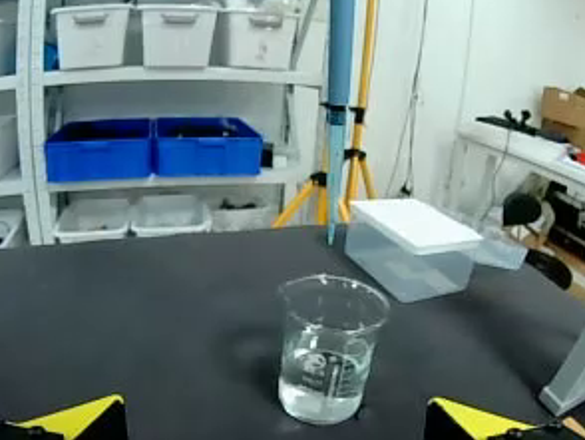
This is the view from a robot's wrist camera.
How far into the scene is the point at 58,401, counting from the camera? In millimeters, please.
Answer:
239 millimeters
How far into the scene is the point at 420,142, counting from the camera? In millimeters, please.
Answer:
2578 millimeters
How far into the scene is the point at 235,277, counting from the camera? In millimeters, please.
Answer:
431 millimeters
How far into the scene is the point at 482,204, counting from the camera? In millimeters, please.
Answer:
2828 millimeters
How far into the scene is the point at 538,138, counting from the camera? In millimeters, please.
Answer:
1903 millimeters
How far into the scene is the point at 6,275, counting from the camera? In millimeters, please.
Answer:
379 millimeters
